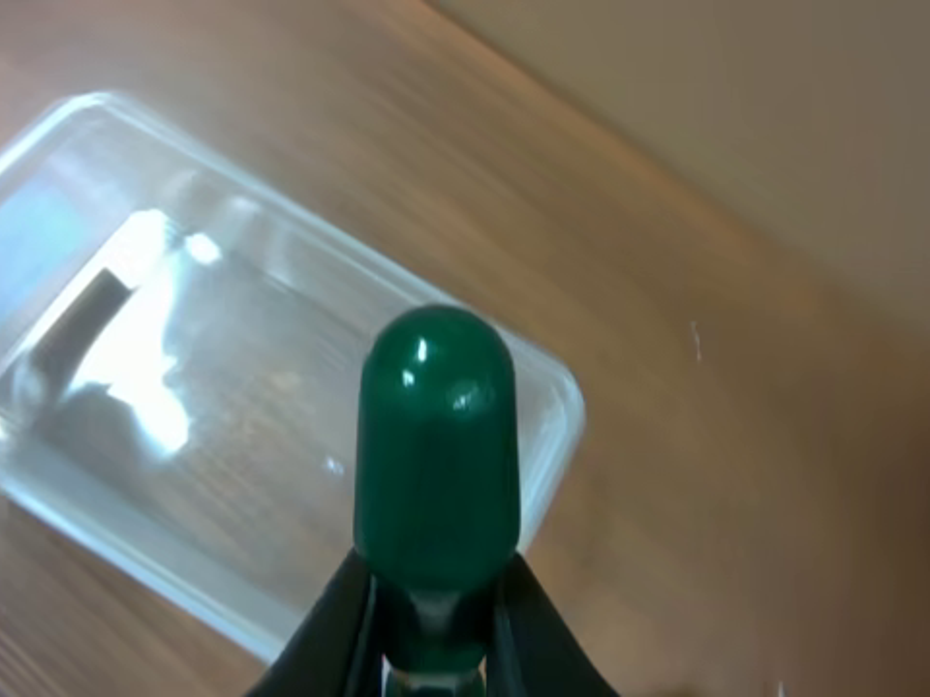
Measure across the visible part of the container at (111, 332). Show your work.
Actual size ≈ 24.8 cm
Opposite edges: (40, 518), (254, 179)
Apparent size = √((254 - 40)² + (518 - 179)²) = 401 px
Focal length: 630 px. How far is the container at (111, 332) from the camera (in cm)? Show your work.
Distance = focal length × actual size / apparent size = 630 × 24.8 / 401 = 39.0 cm
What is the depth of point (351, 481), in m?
0.39
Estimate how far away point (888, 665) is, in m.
0.41
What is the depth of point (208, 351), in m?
0.39
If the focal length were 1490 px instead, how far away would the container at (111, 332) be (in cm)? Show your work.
Distance = focal length × actual size / apparent size = 1490 × 24.8 / 401 = 92.1 cm
